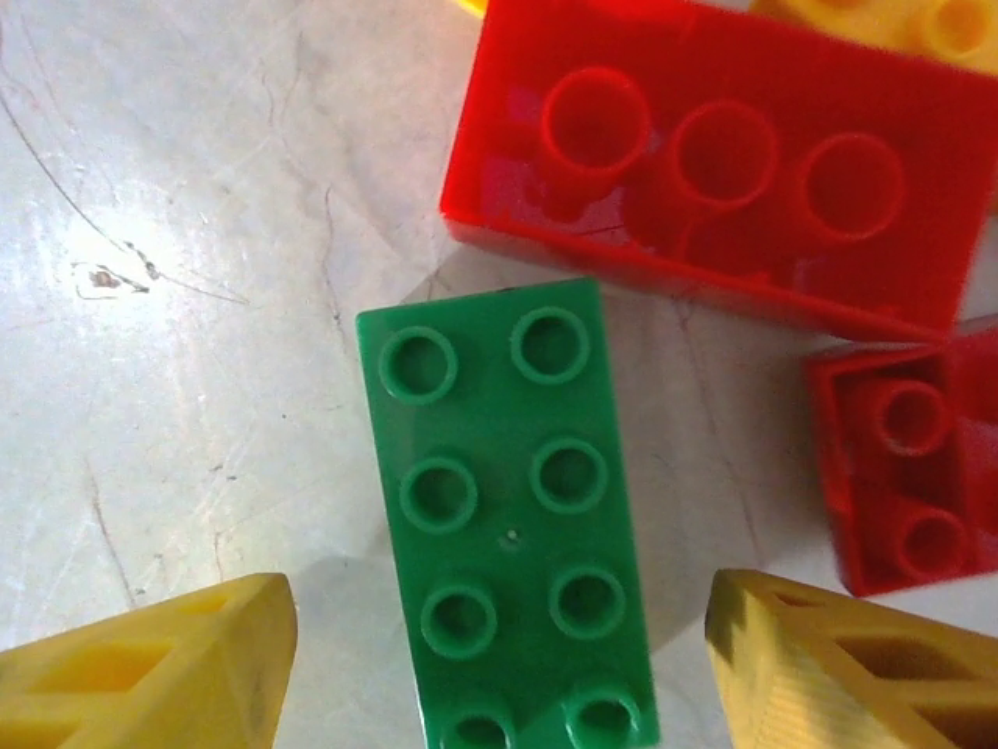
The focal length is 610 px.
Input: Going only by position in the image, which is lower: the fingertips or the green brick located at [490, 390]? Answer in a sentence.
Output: The fingertips are lower in the image.
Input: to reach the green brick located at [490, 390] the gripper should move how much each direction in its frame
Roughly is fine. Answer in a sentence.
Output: In gripper coordinates, the offset from the fingertips to the green brick located at [490, 390] is 0 centimeters left, 4 centimeters up and 0 centimeters back.
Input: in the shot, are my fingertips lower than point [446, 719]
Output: No.
